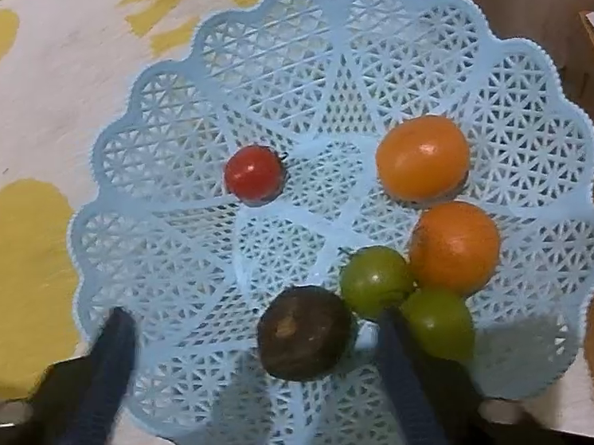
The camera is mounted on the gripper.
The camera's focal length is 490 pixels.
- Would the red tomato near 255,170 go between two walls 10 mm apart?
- no
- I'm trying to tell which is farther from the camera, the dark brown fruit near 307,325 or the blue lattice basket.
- the blue lattice basket
